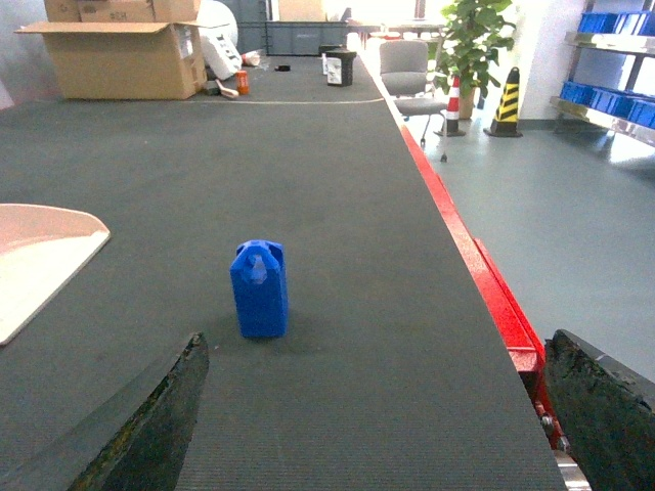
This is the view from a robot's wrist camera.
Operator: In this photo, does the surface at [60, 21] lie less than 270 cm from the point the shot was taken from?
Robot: Yes.
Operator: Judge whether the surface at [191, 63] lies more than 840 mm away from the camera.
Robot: Yes.
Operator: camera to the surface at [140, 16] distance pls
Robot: The estimated depth of the surface at [140, 16] from the camera is 135.2 cm.
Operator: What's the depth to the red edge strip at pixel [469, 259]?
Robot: The red edge strip at pixel [469, 259] sits 54.9 cm from the camera.
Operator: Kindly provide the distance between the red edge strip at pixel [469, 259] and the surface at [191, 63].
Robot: Measured in 3D, the distance from the red edge strip at pixel [469, 259] to the surface at [191, 63] is 141.0 cm.
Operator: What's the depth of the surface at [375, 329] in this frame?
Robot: The depth of the surface at [375, 329] is 42.0 cm.
